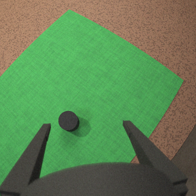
What lateral correction lines the TCP up with the cap? I need it in inches. Answer in a sentence.
=> For the fingers to line up with the cap, the hand should shift 0.9 inches to the left.
What's the remaining forward stroke to the cap? I need it in inches. Answer in a sentence.
=> The approach depth from the fingertips to the cap is about 6.3 inches.
